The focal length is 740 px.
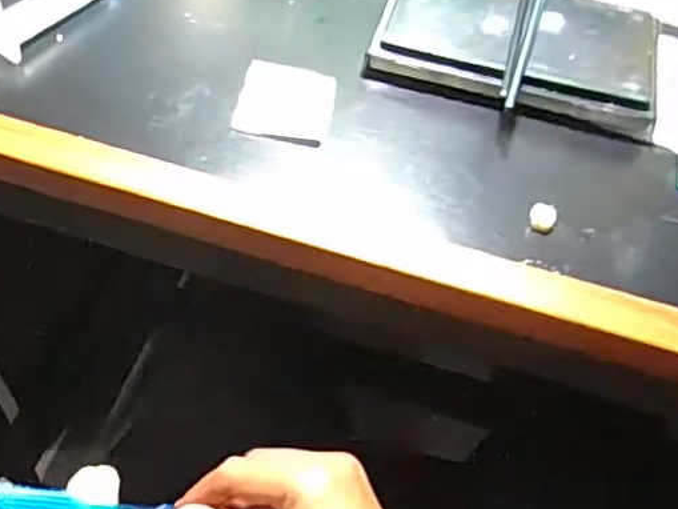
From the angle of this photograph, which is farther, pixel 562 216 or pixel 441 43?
pixel 441 43

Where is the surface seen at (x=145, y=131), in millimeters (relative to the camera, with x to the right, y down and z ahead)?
(-98, -62, 375)

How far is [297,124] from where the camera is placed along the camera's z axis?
389 mm

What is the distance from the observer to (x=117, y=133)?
37.1 centimetres

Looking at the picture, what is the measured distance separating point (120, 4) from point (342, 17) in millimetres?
130

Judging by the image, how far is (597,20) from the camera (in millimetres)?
437

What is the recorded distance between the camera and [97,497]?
1.175ft

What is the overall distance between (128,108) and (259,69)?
7.3 centimetres

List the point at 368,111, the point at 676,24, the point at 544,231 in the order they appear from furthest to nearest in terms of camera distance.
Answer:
the point at 676,24 > the point at 368,111 > the point at 544,231

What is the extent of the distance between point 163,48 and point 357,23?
0.11 meters

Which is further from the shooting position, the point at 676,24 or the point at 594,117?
the point at 676,24

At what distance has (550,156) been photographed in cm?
40.0

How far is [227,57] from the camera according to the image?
41.6 cm

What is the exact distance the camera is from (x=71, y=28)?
16.28 inches

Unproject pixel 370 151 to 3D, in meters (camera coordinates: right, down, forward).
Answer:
(0.016, -0.053, 0.388)

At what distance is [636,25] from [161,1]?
0.27 metres

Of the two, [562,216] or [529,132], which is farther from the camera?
[529,132]

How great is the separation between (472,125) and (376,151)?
0.06 metres

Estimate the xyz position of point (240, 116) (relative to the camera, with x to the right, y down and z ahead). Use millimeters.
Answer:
(-51, -70, 384)

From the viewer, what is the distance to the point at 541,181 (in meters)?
0.39

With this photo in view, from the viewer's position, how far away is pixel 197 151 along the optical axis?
0.37 metres

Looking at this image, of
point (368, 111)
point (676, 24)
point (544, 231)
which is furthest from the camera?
point (676, 24)
